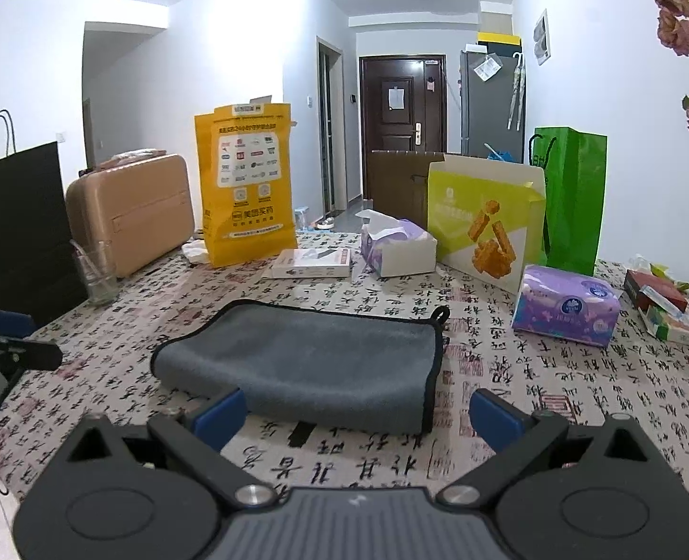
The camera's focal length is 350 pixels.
(1) Judge whether the point at (515, 69) lies more than 200 cm away from the camera. Return JSON.
Solution: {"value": true}
(2) Report the point-to-point distance between the point at (77, 309) and the point at (110, 86). Answer in cm. Return JSON.
Solution: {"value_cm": 402.7}
(3) Can you measure the point at (515, 69) to the point at (279, 385)? Answer in cm. Return JSON.
Solution: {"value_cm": 322.8}
(4) How far does the camera sit from the point at (480, 273)? Answer in cm. Return JSON.
Solution: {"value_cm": 55.5}
(5) What is the depth value of the point at (110, 86)? Answer in cm. Return JSON.
Solution: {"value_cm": 295.6}
(6) Report the depth value at the point at (72, 441). Answer in cm. Return JSON.
Solution: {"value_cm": 5.9}
